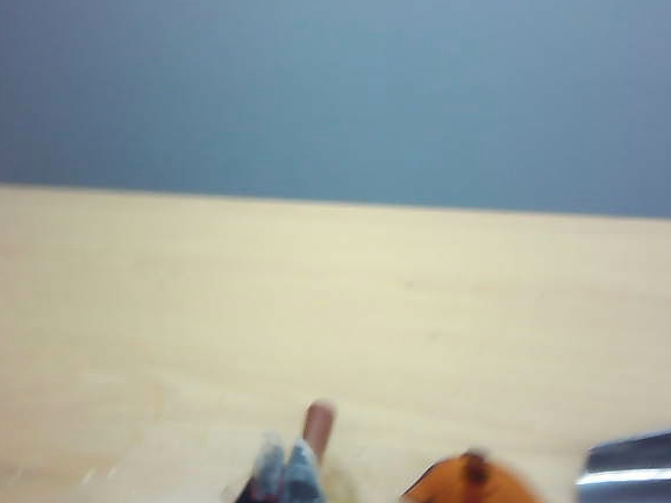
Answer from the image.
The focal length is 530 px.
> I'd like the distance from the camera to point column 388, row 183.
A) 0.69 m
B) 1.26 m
A) 0.69 m
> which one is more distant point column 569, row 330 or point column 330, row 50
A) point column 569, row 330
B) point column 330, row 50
B) point column 330, row 50
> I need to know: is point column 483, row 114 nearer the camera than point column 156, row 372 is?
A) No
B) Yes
A) No
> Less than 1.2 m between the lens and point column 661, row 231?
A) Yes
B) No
A) Yes
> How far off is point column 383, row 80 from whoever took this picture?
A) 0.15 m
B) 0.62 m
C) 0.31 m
B) 0.62 m
